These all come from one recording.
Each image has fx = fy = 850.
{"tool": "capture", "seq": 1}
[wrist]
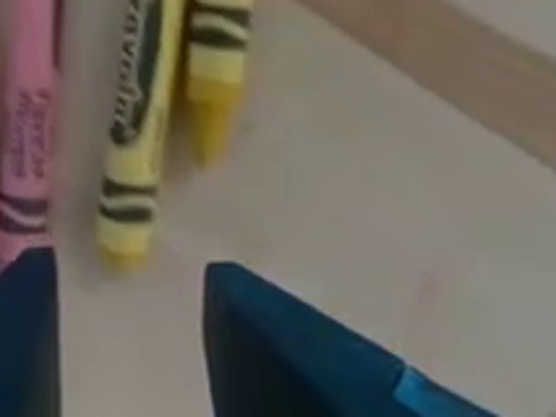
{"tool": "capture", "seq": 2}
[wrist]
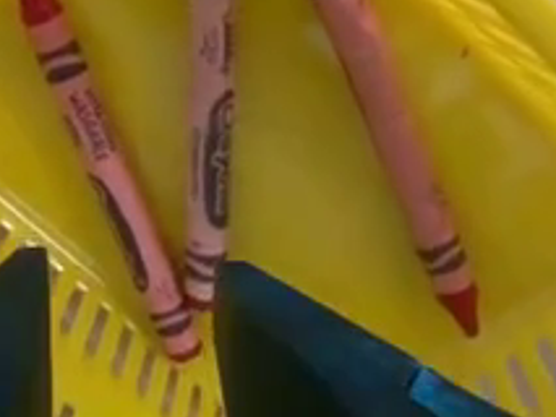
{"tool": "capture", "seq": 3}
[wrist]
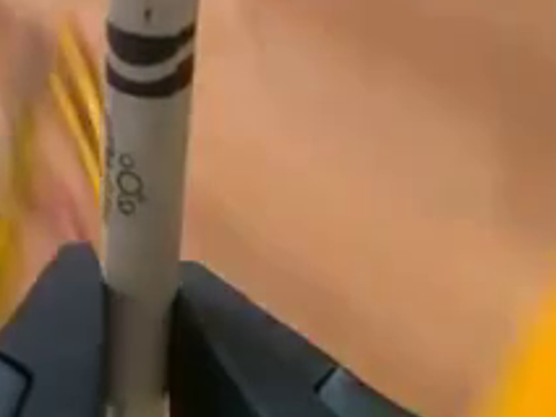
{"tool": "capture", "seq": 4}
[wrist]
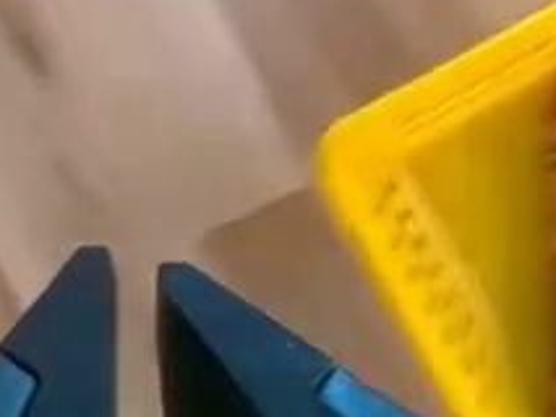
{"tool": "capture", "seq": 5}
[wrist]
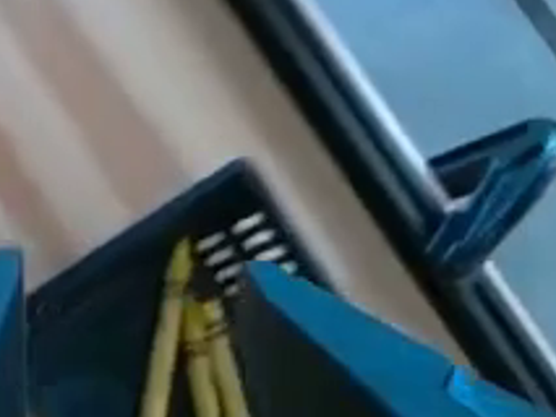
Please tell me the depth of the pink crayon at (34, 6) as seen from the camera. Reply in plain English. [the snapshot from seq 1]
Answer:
124 mm from the camera.
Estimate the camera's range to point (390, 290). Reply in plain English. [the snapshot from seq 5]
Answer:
Its depth is about 393 mm.
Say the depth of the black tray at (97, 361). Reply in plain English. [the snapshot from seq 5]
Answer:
About 311 mm.
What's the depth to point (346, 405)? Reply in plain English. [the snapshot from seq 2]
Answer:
Somewhere near 74 mm.
